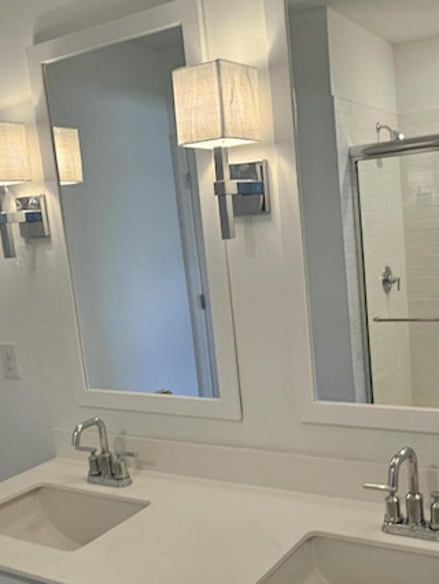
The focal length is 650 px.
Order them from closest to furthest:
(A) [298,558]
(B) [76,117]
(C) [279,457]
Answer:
(A) [298,558] → (C) [279,457] → (B) [76,117]

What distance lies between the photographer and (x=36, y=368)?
2226 mm

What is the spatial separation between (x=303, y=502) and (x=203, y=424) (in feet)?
1.25

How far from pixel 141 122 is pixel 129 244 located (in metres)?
0.36

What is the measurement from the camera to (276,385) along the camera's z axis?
1.69 meters

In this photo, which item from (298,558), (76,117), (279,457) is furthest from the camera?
(76,117)

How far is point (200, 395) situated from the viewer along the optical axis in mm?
1839

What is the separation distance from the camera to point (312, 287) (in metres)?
1.62

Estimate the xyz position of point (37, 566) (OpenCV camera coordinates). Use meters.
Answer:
(-0.41, 0.62, 1.46)

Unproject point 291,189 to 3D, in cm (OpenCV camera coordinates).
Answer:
(18, -25, 160)

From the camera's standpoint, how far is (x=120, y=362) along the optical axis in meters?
2.04

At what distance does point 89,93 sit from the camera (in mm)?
1981

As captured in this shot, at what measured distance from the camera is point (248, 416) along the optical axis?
1751 millimetres

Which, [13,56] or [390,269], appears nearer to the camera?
[390,269]

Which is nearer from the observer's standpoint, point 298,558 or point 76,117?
point 298,558

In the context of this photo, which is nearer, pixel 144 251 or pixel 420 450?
pixel 420 450

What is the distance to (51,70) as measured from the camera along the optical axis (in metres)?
2.02

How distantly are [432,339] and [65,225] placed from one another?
118 cm

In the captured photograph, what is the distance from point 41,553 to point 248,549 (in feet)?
1.62

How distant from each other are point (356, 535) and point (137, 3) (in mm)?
1464

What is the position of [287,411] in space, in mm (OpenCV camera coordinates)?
(179, 316, 1681)

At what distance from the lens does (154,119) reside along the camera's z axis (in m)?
1.85
